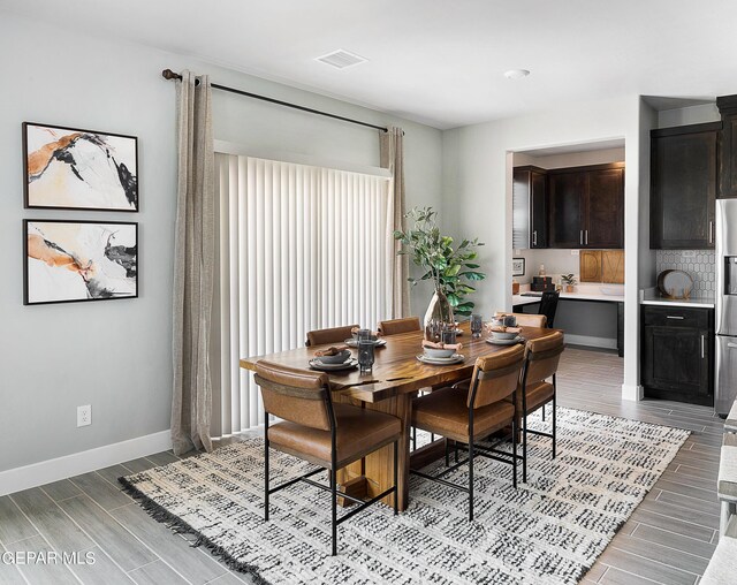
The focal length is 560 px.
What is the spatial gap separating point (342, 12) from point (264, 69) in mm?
1220

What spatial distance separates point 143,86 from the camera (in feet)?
12.2

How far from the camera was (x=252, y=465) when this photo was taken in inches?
142

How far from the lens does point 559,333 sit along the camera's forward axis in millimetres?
3615

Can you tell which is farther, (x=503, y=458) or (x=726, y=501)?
(x=503, y=458)

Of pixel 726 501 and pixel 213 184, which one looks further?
pixel 213 184

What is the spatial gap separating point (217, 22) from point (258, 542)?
2.92 meters

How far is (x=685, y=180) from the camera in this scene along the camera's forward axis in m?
5.26

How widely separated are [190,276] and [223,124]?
1206mm

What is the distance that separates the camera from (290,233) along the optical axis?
4633 mm

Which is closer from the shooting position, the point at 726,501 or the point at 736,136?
the point at 726,501

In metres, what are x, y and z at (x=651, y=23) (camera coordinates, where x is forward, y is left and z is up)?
(3.39, -1.72, 1.64)

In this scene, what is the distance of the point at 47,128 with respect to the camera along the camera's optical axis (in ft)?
10.8

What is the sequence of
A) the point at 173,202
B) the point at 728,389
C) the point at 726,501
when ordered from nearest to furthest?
the point at 726,501 < the point at 173,202 < the point at 728,389

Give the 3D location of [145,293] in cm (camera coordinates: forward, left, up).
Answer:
(377, 151, 0)

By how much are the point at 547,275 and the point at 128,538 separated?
722 cm

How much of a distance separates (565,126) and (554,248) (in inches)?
113

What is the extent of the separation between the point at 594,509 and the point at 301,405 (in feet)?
5.59

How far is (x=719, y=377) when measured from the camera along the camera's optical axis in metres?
4.75

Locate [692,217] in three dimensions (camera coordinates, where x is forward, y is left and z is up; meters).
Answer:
(5.26, -3.06, 0.71)

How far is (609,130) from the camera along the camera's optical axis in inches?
206

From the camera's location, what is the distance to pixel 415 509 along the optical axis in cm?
297

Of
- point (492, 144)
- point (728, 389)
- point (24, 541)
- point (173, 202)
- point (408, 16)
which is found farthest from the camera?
point (492, 144)
